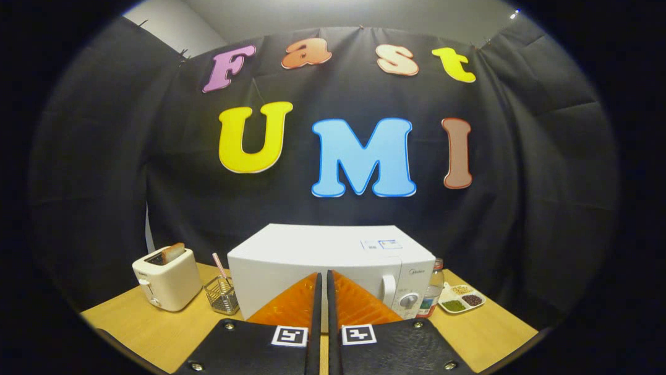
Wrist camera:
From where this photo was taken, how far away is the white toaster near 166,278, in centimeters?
31.6 centimeters
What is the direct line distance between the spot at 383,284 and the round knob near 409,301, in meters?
0.082 meters
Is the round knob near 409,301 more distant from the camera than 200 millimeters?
yes
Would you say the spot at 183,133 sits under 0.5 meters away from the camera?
no
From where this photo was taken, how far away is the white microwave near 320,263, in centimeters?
32.8 centimeters
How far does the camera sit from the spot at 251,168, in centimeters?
67.5 centimeters
